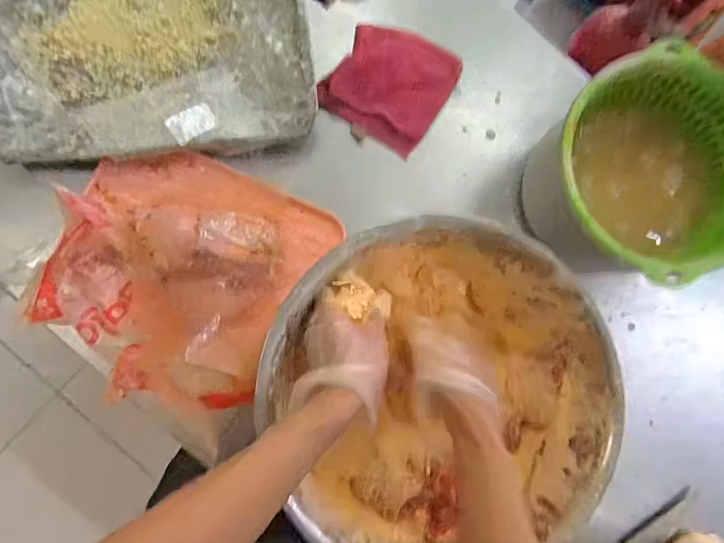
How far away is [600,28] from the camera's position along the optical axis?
2.307 feet

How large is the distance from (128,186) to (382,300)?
0.342 meters

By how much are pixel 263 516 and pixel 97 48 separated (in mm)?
564

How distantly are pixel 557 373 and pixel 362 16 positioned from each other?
51.5 cm

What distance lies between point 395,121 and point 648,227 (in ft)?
1.051

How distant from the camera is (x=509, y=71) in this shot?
644 mm

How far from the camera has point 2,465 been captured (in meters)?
1.432

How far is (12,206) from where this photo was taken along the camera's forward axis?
1.005m

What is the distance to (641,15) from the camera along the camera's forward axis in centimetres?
66.3

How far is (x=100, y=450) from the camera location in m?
1.525

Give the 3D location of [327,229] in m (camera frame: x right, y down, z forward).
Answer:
(-0.044, -0.053, 0.602)

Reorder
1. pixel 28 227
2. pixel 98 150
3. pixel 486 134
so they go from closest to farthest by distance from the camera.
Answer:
1. pixel 98 150
2. pixel 486 134
3. pixel 28 227

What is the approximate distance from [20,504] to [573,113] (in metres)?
1.881

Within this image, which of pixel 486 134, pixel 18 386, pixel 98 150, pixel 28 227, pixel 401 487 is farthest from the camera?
pixel 18 386

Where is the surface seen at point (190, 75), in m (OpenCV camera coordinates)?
(-0.213, -0.243, 0.586)

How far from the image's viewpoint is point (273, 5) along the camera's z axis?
0.599 meters

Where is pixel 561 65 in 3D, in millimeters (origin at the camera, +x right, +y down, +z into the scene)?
(281, -290, 665)

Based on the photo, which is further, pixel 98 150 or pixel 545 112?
pixel 545 112

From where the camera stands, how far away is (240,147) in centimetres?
56.7

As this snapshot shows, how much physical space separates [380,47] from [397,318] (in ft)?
1.098

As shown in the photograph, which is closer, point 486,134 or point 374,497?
point 374,497

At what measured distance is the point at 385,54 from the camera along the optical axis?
58.3 cm
